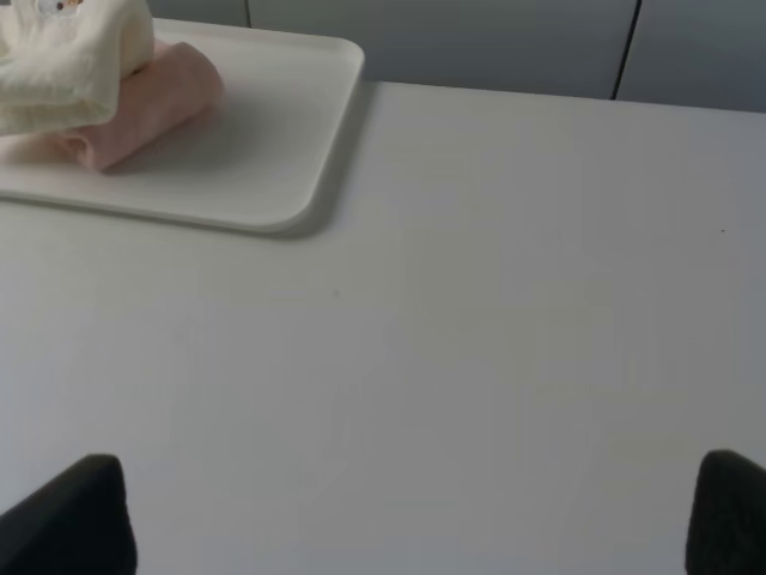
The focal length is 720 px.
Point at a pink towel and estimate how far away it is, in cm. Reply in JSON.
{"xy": [180, 84], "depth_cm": 58.3}
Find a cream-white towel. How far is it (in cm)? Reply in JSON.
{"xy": [67, 50], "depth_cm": 51.4}
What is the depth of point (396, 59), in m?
0.812
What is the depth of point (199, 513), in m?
0.388
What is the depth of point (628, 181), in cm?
57.8
